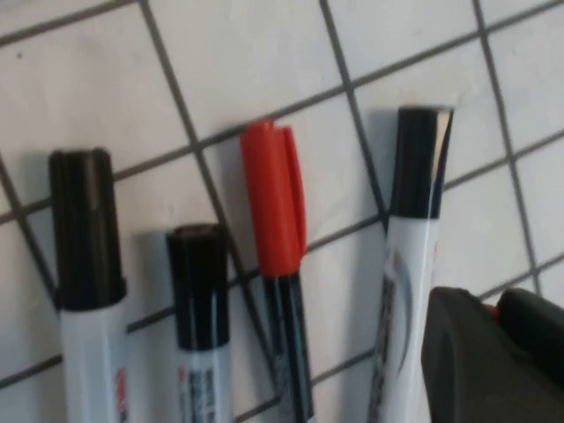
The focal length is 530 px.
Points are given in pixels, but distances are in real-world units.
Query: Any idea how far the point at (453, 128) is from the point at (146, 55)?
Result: 0.102 metres.
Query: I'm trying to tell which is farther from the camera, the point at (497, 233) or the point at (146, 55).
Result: The point at (497, 233).
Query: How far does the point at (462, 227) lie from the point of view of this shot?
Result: 0.187 metres.
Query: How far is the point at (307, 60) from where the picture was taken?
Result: 0.165 metres.
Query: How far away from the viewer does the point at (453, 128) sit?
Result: 0.182 metres.
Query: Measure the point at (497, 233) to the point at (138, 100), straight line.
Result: 0.129 metres.
